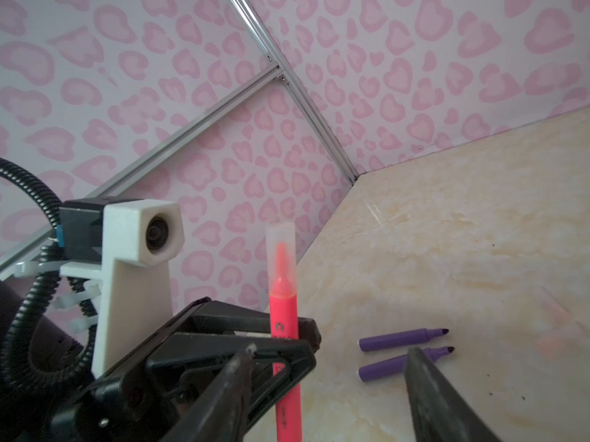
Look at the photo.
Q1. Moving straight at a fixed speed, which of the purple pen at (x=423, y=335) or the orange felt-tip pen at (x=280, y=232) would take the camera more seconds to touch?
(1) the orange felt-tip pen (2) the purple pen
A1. (2)

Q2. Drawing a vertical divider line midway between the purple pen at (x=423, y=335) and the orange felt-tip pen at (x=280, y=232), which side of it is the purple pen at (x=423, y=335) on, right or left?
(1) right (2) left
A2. (1)

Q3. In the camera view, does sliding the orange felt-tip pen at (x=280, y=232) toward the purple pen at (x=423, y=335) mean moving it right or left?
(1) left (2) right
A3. (2)

